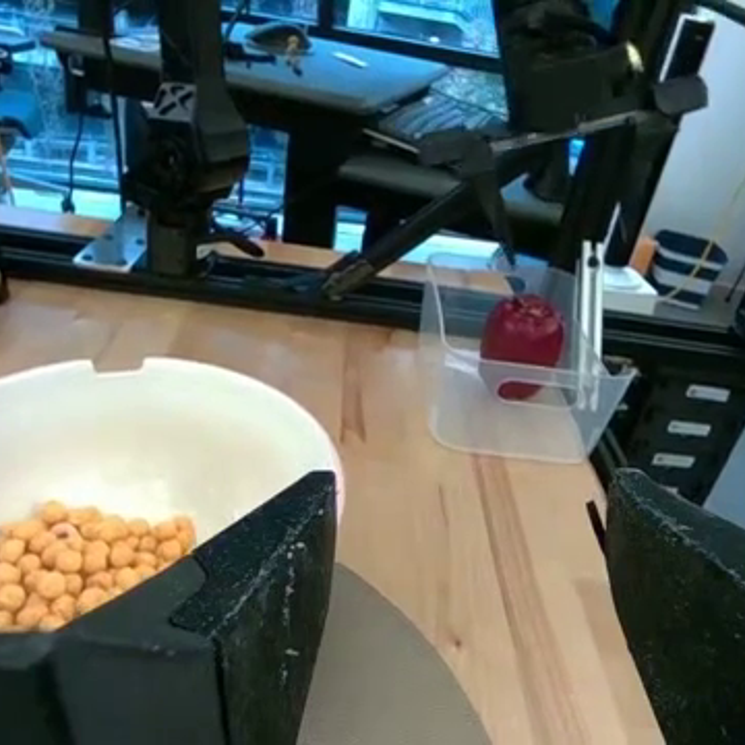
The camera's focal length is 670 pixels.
From the fingertips, the distance to the bowl near (73, 487) comes to 28.6 cm.
